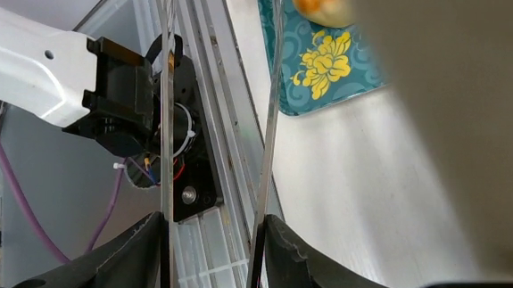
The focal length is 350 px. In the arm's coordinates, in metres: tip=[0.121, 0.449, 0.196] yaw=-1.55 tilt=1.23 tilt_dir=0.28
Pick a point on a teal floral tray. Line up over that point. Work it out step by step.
Teal floral tray: pixel (329, 67)
Going straight down, the gripper lands at: (342, 249)
Error right in the image ≈ 0.005 m (measured parallel to the ground, though from here the point appears left of the landing spot)
Error up in the image ≈ 0.163 m
Image right, in the arm's axes = (cos(yaw), sin(yaw)) = (cos(-1.55), sin(-1.55)) = (0.021, -1.000)
Image up, in the arm's axes = (-sin(yaw), cos(yaw)) = (1.000, 0.021)
Move = error right * image right + error up * image up = 0.005 * (0.021, -1.000) + 0.163 * (1.000, 0.021) = (0.163, -0.002) m
New position = tip + move = (0.121, 0.449) + (0.163, -0.002) = (0.284, 0.447) m
Distance to move = sqrt(0.163^2 + (-0.002)^2) = 0.163 m
Lined up before moving (within 0.02 m)? 0.163 >= 0.02, so no
